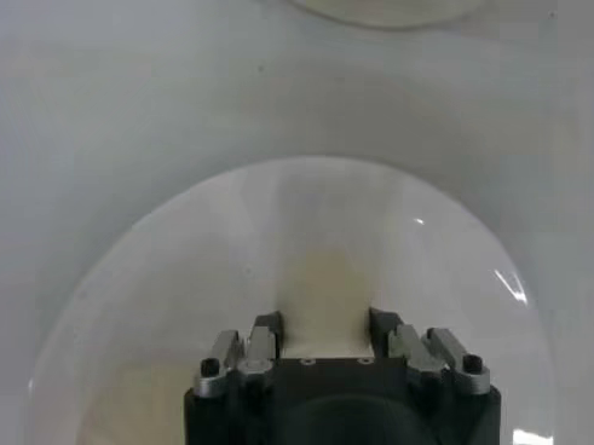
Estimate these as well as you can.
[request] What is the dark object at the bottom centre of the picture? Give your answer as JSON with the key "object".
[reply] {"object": "your gripper"}
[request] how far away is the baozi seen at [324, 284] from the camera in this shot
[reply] 9.6 inches
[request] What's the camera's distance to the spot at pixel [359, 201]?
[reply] 9.5 inches
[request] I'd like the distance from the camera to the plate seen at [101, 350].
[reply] 8.3 inches
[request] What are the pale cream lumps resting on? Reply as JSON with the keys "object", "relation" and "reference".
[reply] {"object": "pale cream lumps", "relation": "on", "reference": "white plate"}
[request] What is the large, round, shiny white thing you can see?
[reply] A plate
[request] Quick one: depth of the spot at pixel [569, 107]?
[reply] 11.7 inches
